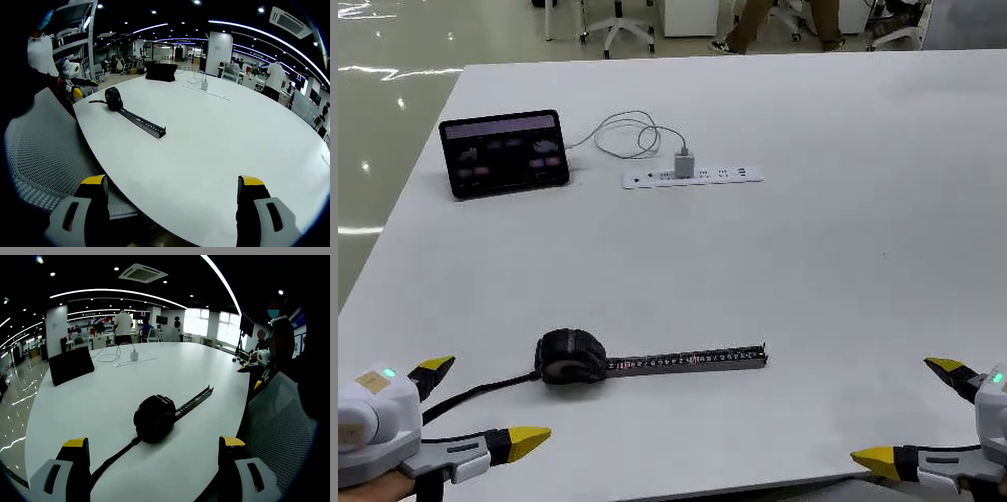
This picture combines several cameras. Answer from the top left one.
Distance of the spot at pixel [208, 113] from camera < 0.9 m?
Yep
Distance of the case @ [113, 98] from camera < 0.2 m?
Nope
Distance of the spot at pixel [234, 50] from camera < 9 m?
Yep
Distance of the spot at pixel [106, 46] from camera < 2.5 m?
Nope
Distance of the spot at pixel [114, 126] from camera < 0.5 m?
Yep
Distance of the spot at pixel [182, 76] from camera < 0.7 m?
Nope
